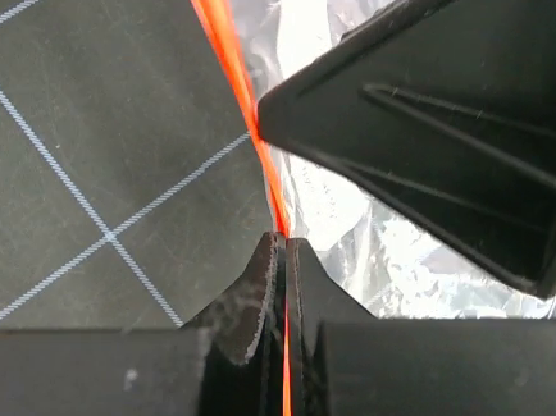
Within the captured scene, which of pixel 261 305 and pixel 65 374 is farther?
pixel 261 305

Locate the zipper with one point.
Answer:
[222,59]

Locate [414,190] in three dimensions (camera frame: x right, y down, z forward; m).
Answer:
(0.032, -0.004, 0.115)

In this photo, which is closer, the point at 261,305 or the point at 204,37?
the point at 261,305

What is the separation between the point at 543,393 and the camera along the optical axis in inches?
1.25

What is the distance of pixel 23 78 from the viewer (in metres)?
0.231

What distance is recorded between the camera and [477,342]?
0.110ft

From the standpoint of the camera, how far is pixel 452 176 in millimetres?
109

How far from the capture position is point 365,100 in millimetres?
112

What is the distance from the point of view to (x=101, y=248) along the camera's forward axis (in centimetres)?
24.0

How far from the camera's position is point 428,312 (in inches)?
10.57

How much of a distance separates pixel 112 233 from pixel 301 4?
14.7 cm

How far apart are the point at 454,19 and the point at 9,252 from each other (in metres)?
0.214

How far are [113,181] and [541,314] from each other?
0.797 ft

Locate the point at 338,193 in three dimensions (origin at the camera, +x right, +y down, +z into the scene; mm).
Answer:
(31, -7, 252)

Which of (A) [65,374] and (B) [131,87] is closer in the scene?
(A) [65,374]

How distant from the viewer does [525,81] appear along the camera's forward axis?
0.313ft
